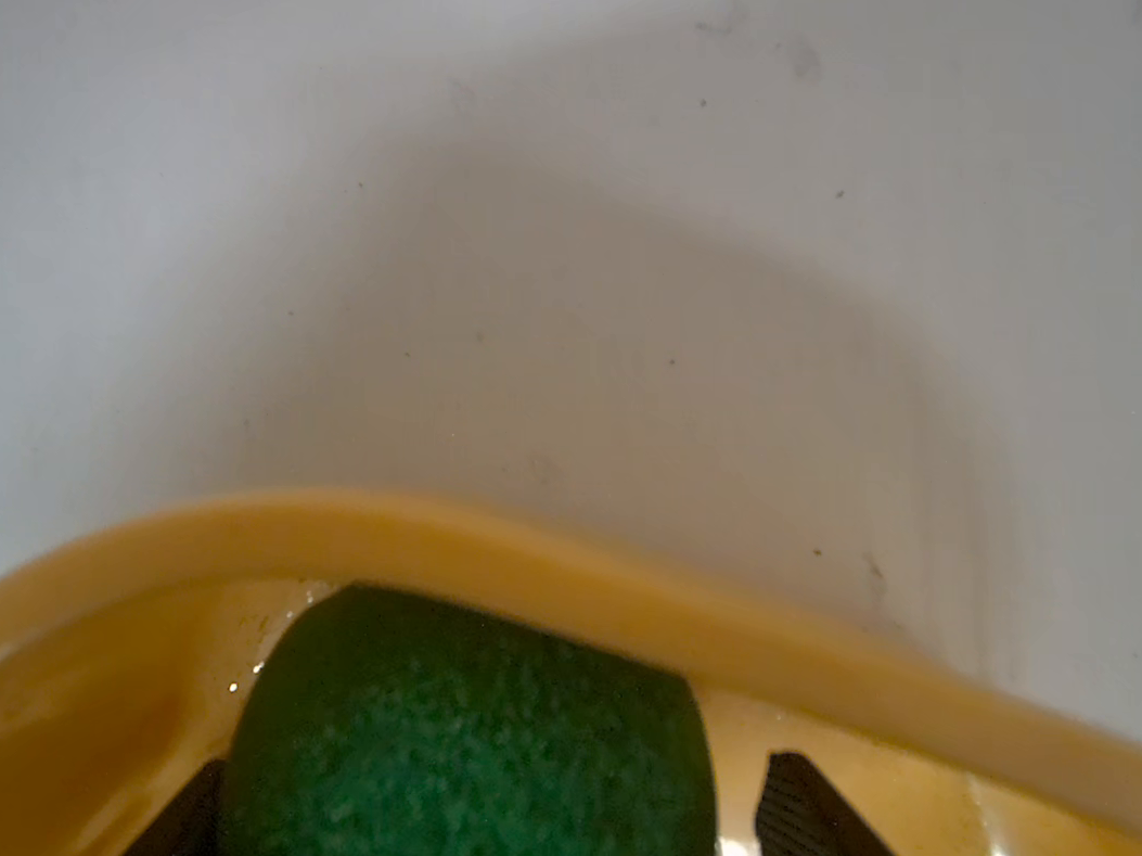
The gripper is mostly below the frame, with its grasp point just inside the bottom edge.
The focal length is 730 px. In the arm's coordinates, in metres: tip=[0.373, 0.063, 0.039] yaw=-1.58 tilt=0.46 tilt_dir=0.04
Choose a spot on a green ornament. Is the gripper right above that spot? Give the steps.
Green ornament: at (466, 833)
Where the gripper would land: (493, 805)
Offset right in the image: about -0.003 m
Offset up in the image: about 0.007 m (measured in the arm's xy plane; from this camera angle, the point appears below the landing spot)
Image right, in the arm's axes = (cos(yaw), sin(yaw)) = (cos(-1.58), sin(-1.58)) = (-0.009, -1.000)
Image up, in the arm's axes = (-sin(yaw), cos(yaw)) = (1.000, -0.009)
Move = offset right * image right + offset up * image up = -0.003 * (-0.009, -1.000) + 0.007 * (1.000, -0.009) = (0.007, 0.003) m
Target = tip + move = (0.373, 0.063) + (0.007, 0.003) = (0.380, 0.066) m
Length of the move = sqrt(0.007^2 + 0.003^2) = 0.008 m
Lined up (within 0.02 m)? 0.008 < 0.02, so yes
